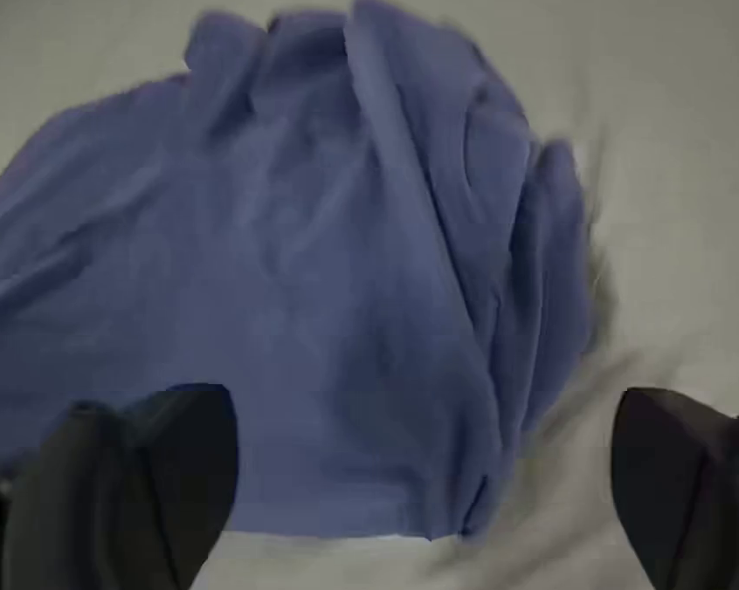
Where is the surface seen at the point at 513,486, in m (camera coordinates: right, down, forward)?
(0.058, 0.085, 0.202)

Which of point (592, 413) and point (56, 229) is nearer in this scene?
point (592, 413)

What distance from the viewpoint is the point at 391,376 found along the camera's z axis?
0.698 ft

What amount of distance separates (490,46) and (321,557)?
1.148 feet

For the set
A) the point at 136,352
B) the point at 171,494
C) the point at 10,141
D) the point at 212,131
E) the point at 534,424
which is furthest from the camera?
the point at 10,141

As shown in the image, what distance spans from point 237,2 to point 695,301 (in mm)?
509

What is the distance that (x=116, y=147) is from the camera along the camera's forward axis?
0.336m

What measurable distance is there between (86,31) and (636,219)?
0.651 metres

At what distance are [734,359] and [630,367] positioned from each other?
2.14 inches

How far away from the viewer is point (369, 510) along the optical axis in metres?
0.194

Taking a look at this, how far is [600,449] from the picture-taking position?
199 mm

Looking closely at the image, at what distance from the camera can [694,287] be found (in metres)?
0.218

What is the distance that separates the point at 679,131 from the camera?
26.0 centimetres

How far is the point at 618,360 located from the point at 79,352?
0.962 ft

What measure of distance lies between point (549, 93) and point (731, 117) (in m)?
0.129

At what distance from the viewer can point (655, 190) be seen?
0.247 m

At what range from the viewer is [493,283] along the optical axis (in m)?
0.205

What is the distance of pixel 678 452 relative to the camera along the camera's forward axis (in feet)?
0.263

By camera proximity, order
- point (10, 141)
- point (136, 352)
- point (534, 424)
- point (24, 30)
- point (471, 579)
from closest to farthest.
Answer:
point (471, 579) → point (534, 424) → point (136, 352) → point (10, 141) → point (24, 30)

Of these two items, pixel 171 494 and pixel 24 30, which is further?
pixel 24 30

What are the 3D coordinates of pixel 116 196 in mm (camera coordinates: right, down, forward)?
(-177, -59, 314)

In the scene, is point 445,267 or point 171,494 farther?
point 445,267

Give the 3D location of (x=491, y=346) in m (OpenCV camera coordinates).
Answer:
(0.049, 0.022, 0.199)
